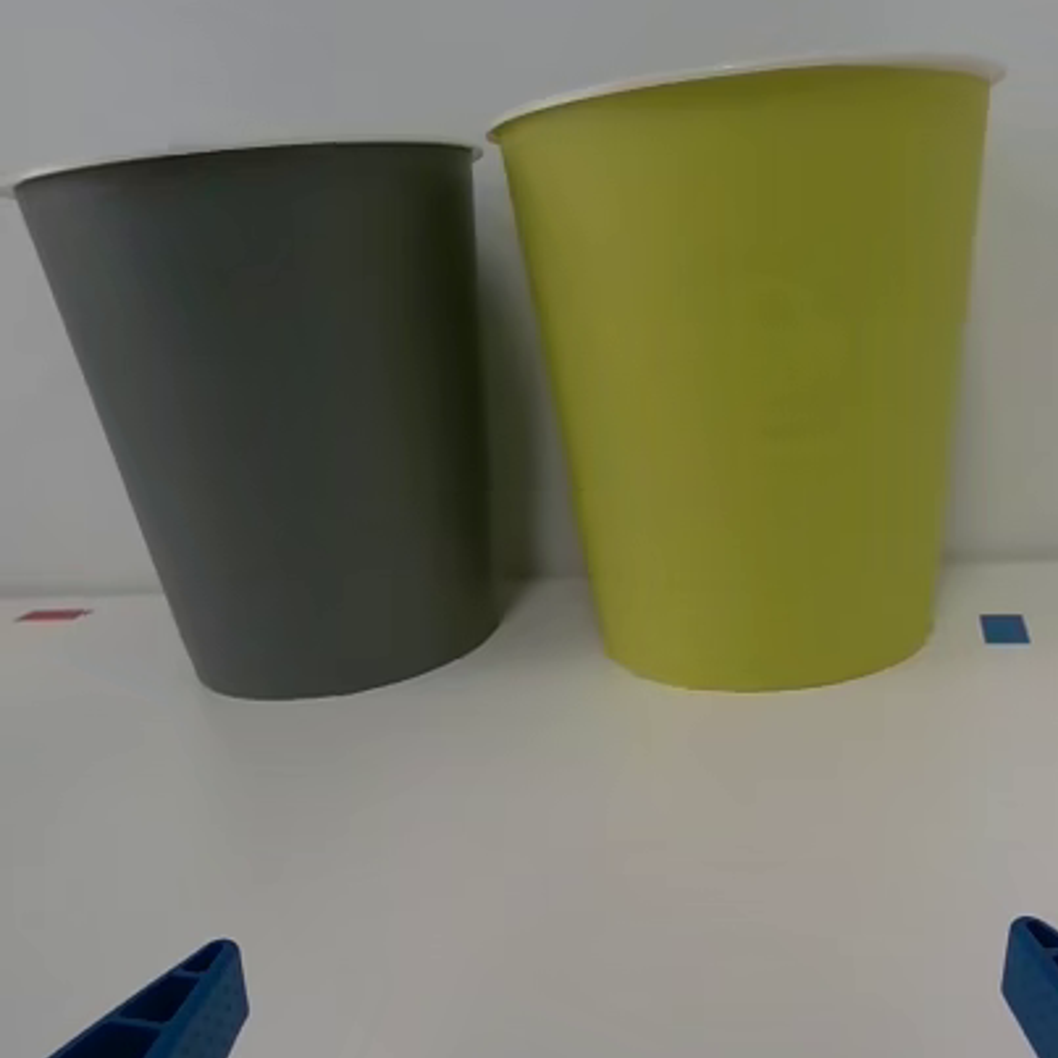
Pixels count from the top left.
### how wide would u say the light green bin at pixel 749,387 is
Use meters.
0.16

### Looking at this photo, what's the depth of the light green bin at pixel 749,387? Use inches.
15

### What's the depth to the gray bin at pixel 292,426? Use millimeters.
425

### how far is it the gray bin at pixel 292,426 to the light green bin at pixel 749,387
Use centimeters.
19

